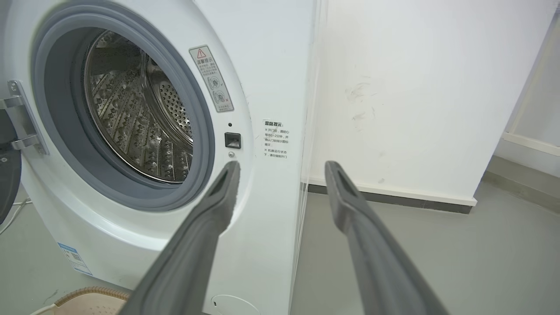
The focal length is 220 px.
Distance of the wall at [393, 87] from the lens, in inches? Roughly 29.5 inches
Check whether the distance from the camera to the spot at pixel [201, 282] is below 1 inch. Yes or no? No
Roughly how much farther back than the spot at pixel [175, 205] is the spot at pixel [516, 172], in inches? Roughly 26.4 inches
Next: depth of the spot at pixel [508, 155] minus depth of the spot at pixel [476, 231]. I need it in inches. Roughly 14.2 inches
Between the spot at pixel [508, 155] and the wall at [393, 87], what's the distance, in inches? Roughly 39.0 inches
